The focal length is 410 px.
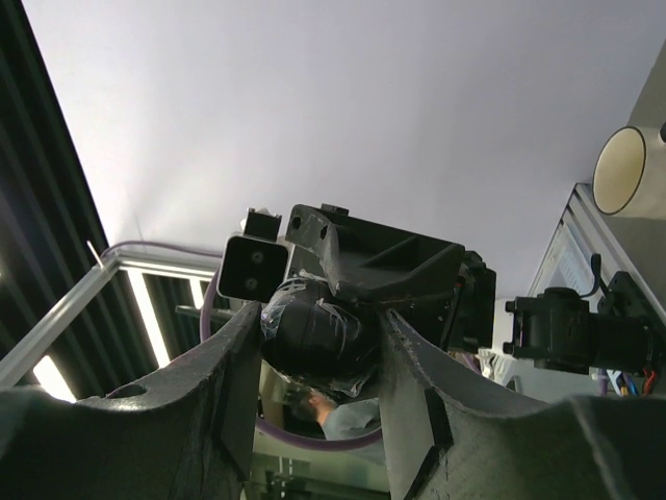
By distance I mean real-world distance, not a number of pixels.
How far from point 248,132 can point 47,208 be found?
6.117ft

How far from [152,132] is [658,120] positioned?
757 millimetres

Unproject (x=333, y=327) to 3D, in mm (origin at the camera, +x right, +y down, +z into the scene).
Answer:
(0, 23, 128)

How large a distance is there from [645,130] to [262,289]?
0.380 meters

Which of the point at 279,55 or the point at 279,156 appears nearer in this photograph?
the point at 279,55

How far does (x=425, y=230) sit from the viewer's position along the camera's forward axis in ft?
2.541

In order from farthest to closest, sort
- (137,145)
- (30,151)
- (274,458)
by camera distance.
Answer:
1. (274,458)
2. (30,151)
3. (137,145)

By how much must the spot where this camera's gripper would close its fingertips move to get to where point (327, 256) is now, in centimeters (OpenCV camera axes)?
(0.1, -1.9, 3.3)

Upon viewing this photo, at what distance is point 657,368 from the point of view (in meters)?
0.428

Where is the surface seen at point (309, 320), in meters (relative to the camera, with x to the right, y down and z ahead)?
(-0.007, 0.021, 0.128)

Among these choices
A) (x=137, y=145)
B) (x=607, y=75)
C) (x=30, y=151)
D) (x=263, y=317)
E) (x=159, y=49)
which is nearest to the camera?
(x=263, y=317)

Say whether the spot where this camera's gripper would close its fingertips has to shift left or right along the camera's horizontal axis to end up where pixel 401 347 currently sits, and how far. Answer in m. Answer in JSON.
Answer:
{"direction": "right", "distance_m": 0.021}

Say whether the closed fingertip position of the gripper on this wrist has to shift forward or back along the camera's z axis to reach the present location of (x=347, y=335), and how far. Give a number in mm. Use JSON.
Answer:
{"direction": "back", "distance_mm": 21}

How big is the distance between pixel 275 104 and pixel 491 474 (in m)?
0.674

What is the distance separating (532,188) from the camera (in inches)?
27.04

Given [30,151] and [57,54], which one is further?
[30,151]

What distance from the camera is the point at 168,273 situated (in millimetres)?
920

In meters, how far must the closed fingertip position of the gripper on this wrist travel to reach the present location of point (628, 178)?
0.412

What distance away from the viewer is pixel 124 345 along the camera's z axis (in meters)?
2.816

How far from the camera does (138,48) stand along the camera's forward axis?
63.4cm

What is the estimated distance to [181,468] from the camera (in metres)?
0.063

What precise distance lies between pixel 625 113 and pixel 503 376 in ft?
1.913

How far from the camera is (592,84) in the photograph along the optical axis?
574mm

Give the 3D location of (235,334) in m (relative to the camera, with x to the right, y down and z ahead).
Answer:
(-0.025, 0.021, 0.107)

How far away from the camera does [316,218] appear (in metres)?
0.216

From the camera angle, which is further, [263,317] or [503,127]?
[503,127]

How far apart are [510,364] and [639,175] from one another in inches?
22.96
